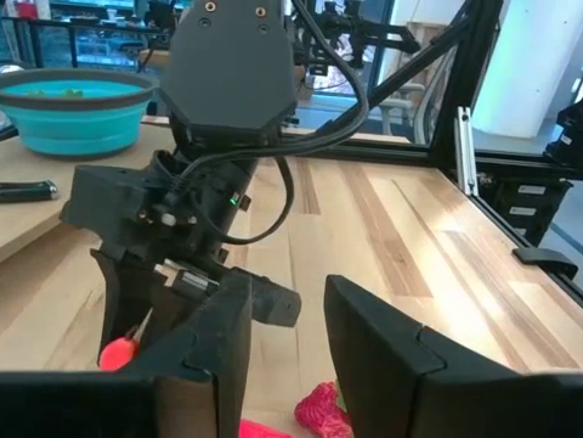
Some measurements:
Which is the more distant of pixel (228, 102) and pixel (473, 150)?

Pixel (473, 150).

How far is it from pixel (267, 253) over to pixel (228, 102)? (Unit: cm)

24.8cm.

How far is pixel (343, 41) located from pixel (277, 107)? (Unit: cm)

199.0cm.

